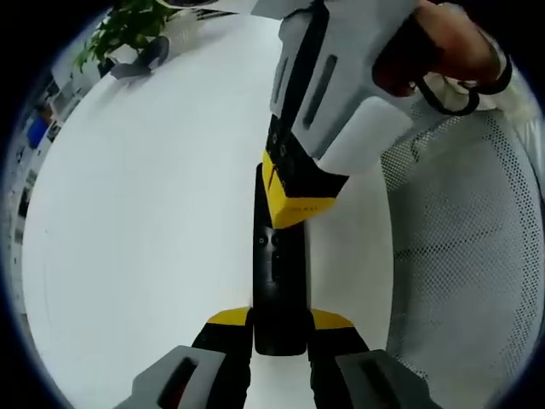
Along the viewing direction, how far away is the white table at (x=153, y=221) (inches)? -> 5.4 inches
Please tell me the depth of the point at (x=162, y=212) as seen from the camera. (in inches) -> 5.5 inches
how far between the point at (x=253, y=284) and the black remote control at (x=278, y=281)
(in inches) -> 0.7 inches
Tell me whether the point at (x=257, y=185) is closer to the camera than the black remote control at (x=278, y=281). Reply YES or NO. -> NO
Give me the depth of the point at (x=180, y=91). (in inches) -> 7.7 inches
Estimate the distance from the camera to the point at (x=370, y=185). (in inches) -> 6.2 inches
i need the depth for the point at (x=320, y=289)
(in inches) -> 5.1 inches
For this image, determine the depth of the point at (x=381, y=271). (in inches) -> 5.3 inches
